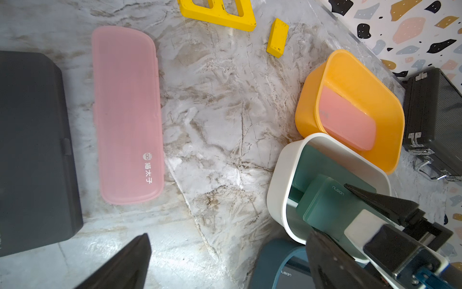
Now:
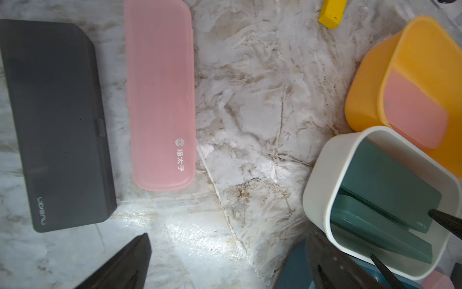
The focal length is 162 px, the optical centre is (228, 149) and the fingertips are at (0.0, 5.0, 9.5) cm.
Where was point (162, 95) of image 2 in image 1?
[130, 114]
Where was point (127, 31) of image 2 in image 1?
[95, 59]
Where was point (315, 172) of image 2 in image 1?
[274, 176]
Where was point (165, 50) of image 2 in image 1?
[131, 75]
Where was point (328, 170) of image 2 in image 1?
[282, 173]
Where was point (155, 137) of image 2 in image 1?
[123, 153]
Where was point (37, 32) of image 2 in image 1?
[3, 61]
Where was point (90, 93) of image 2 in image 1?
[56, 114]
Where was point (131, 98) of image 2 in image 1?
[99, 118]
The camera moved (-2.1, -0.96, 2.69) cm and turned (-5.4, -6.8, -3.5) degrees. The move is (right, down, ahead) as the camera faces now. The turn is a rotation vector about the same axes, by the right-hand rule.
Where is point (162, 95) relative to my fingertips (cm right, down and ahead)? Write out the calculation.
Same point in image 1: (130, 114)
Lens distortion: small
Corrected for the turn = (130, 114) rotated by (5.4, 6.8, 3.5) degrees = (155, 95)
Shift in x = 155 − 162 = -7 px, too small to triangulate
Depth ≈ 19.3 cm
Right of the camera ≈ -7.8 cm
Down from the camera ≈ -6.1 cm
From the fingertips = (right, down, depth) − fingertips = (-7.8, -6.1, 19.3) − (0.0, 5.0, 9.5) = (-7.8, -11.1, 9.8) cm
Between the fingers? no
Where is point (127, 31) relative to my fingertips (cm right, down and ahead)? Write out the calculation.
Same point in image 1: (95, 59)
Lens distortion: small
Corrected for the turn = (95, 59) rotated by (5.4, 6.8, 3.5) degrees = (124, 39)
Shift in y = 39 − 31 = 8 px, too small to triangulate
Depth ≈ 18.2 cm
Right of the camera ≈ -11.3 cm
Down from the camera ≈ -12.4 cm
From the fingertips = (right, down, depth) − fingertips = (-11.3, -12.4, 18.2) − (0.0, 5.0, 9.5) = (-11.3, -17.4, 8.7) cm
Between the fingers? no
